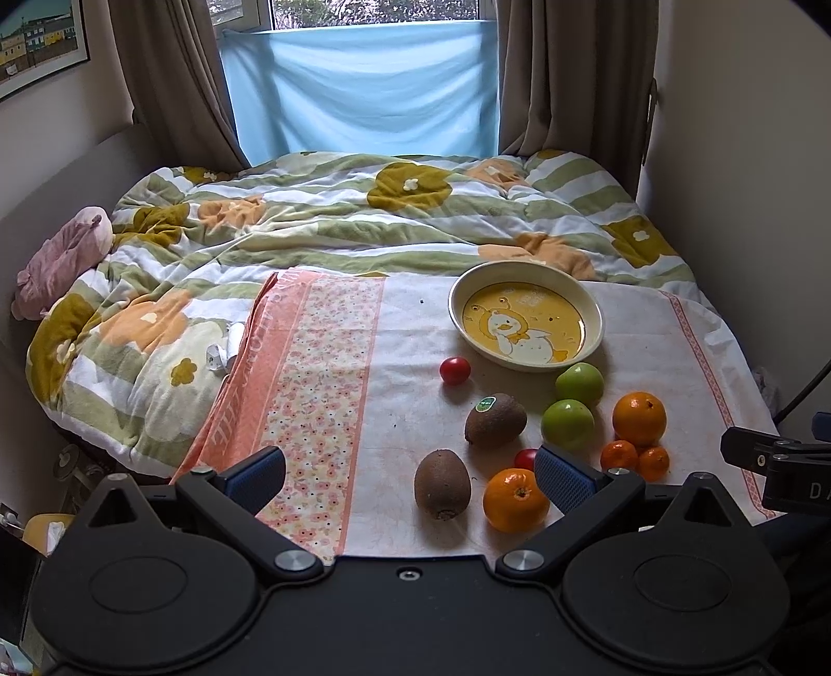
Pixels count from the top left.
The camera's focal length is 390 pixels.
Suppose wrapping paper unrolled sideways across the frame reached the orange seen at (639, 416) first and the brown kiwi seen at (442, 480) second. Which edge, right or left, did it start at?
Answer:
right
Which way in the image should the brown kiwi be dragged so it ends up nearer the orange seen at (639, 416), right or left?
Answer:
right
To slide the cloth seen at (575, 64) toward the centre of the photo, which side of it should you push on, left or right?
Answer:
right
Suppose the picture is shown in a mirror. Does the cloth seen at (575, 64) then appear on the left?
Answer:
yes
